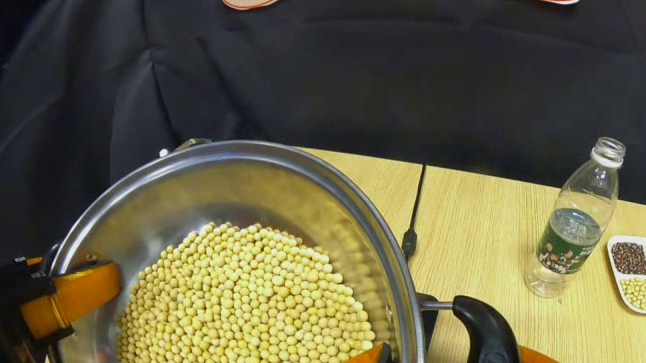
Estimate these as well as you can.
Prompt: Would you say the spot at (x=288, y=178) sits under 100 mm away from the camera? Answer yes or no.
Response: No.

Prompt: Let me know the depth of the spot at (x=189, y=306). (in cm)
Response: That's 21.1 cm.

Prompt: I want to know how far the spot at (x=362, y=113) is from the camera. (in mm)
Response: It's about 614 mm away.

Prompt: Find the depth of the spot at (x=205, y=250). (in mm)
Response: That's 244 mm.

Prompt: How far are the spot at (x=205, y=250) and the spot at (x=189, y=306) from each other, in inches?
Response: About 2.1 in.

